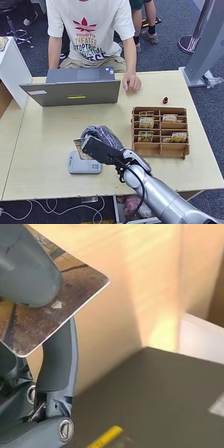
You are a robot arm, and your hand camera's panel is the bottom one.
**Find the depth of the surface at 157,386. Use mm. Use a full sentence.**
From the viewpoint of this photo, the surface at 157,386 is 385 mm away.

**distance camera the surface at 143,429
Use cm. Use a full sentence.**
The surface at 143,429 is at a depth of 32.8 cm.

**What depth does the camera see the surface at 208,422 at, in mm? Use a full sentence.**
The camera sees the surface at 208,422 at a depth of 299 mm.

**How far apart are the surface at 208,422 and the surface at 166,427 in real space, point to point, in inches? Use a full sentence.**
The Euclidean distance from the surface at 208,422 to the surface at 166,427 measures 1.5 in.

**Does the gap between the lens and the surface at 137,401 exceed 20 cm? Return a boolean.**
true

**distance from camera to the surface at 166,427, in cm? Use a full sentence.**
From the lens, the surface at 166,427 is about 31.7 cm away.

